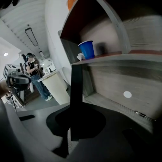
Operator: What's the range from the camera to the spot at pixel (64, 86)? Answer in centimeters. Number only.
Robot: 152.7
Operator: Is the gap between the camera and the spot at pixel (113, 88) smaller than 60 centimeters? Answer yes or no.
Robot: Yes.
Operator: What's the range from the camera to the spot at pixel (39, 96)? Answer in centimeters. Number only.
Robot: 183.3
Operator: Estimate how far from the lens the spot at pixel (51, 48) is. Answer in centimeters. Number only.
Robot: 145.3
